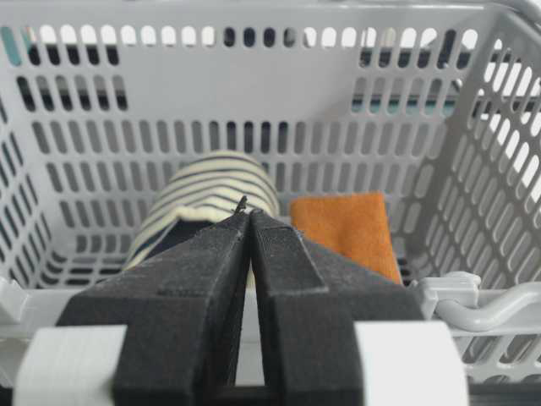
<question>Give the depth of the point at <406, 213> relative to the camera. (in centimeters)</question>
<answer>52.7 centimeters</answer>
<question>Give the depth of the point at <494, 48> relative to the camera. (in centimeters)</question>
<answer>39.6 centimeters</answer>
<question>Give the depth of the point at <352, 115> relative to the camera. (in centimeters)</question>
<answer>44.5 centimeters</answer>
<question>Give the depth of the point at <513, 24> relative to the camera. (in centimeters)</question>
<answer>37.1 centimeters</answer>
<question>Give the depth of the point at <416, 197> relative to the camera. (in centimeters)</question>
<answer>51.5 centimeters</answer>
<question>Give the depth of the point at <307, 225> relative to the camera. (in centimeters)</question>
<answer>43.2 centimeters</answer>
